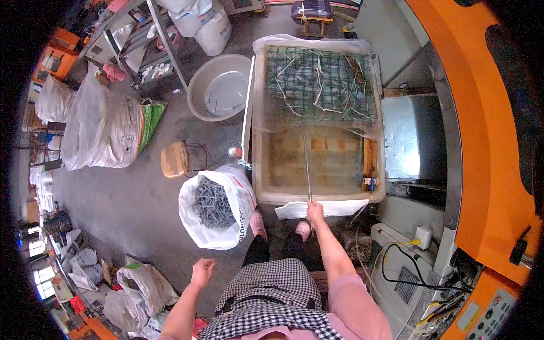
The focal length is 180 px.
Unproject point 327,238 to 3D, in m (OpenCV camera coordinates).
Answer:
(0.145, 0.194, 0.503)

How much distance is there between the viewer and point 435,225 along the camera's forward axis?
19.43 inches

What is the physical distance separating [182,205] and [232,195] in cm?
27.9

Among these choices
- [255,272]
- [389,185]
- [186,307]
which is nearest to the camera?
[186,307]

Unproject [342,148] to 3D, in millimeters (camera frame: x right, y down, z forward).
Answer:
(408, -177, 1091)

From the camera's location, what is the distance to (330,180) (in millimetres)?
1122

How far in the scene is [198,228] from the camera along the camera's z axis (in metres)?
0.767

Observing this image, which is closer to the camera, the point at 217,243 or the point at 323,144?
the point at 217,243

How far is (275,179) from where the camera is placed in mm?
1120

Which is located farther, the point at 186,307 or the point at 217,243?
the point at 217,243

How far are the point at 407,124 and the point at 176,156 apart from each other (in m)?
1.448

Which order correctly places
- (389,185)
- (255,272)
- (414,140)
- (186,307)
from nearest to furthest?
(186,307), (255,272), (414,140), (389,185)

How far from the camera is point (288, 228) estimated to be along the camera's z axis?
1164 mm

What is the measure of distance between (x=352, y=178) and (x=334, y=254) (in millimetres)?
735

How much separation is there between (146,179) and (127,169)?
0.348 meters

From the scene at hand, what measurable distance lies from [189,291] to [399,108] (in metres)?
1.314

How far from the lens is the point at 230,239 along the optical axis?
0.713m

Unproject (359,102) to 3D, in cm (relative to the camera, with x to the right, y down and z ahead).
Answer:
(49.4, -46.2, 94.8)

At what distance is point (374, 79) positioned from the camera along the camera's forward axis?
0.895m

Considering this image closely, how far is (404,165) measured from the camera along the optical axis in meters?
0.830

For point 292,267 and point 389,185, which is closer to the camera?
point 292,267

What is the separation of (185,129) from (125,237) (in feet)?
4.976

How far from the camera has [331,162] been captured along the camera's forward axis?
1.111 metres
